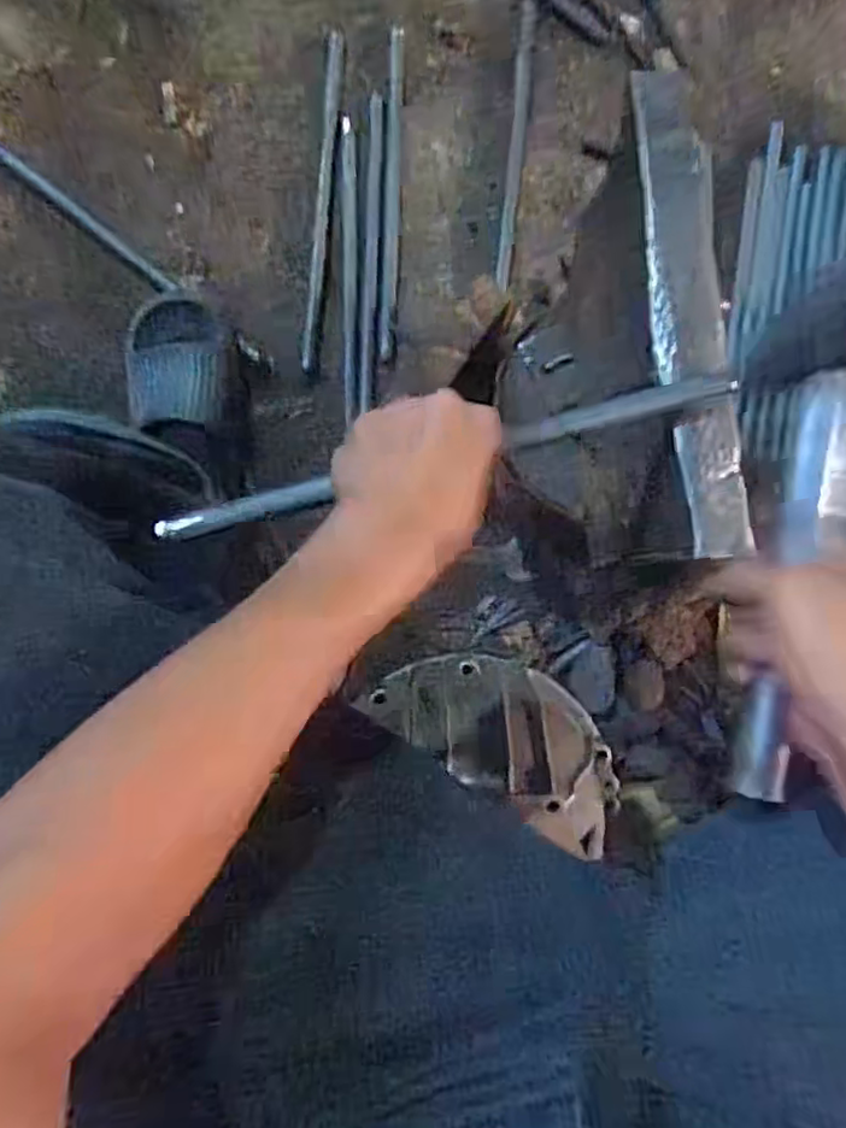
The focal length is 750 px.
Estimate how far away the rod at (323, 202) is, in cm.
76.3
